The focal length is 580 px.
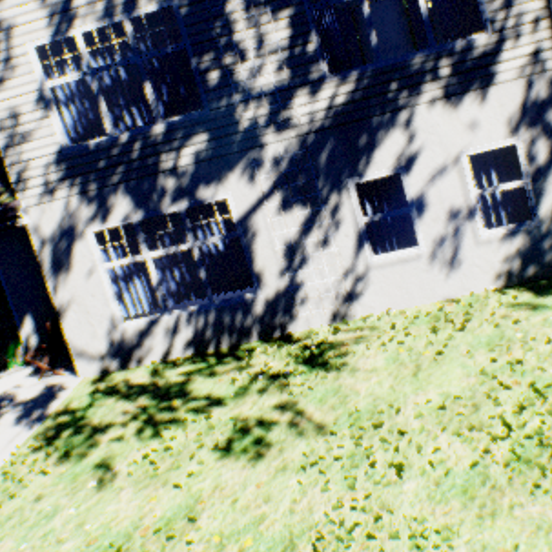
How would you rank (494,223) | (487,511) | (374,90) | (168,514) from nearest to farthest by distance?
(487,511)
(168,514)
(374,90)
(494,223)

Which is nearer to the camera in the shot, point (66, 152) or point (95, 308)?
point (66, 152)

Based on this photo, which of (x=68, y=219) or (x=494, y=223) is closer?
(x=494, y=223)

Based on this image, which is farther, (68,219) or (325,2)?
(68,219)

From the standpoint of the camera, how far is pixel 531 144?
30.7 ft

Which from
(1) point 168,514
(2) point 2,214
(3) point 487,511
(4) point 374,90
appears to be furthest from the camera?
(2) point 2,214

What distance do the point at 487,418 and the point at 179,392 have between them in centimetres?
522

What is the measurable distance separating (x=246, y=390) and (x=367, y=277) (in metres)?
2.87

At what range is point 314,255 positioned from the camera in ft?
35.0

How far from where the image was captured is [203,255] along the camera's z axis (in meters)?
11.5

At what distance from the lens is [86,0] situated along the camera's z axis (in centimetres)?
974

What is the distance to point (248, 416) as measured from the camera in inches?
354

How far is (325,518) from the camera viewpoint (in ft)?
21.7

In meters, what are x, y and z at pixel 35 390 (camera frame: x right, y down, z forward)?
(-4.66, 2.09, 12.44)

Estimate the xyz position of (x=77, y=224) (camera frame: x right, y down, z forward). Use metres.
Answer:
(-3.69, -1.04, 11.24)

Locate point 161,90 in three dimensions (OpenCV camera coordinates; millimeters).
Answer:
(-2113, -3462, 10490)

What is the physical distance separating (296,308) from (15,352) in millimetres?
6882

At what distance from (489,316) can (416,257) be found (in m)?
1.61

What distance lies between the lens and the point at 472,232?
395 inches

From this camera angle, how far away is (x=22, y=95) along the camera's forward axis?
34.6 ft

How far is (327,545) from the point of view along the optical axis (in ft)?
20.5

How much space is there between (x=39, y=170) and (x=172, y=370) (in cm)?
444

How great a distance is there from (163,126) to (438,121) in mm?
4853
